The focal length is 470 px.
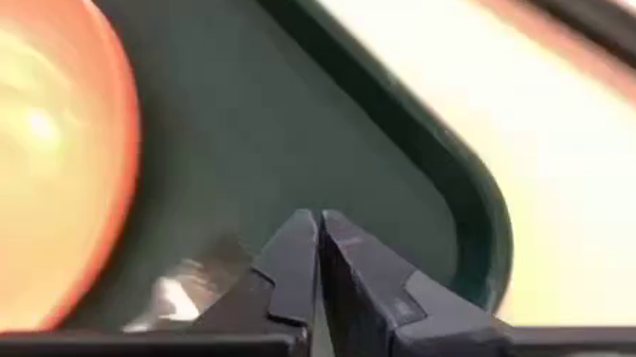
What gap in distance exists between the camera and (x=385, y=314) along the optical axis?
6.4cm

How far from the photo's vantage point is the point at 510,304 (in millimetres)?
251

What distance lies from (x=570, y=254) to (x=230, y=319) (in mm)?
240

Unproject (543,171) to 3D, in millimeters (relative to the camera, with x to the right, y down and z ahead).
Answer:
(121, -4, 261)

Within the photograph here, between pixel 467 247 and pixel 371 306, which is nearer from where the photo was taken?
pixel 371 306

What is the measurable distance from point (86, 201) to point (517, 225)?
0.785ft

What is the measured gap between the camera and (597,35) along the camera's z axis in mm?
269

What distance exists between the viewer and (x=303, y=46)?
281mm

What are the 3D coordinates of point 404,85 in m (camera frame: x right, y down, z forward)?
(0.048, -0.053, 0.269)

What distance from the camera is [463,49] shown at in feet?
0.90

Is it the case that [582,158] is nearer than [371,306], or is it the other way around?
[371,306]

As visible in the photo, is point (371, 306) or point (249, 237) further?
point (249, 237)

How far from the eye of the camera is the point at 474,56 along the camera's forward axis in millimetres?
273

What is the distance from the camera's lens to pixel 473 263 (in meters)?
0.25

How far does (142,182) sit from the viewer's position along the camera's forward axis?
0.900ft

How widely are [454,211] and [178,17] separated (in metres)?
0.20

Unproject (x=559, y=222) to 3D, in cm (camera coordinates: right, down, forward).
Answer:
(12.6, 2.3, 25.6)

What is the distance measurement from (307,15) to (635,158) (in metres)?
0.20

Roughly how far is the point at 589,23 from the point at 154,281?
0.29 metres

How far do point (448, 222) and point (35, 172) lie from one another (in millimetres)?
243

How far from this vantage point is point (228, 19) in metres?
0.29
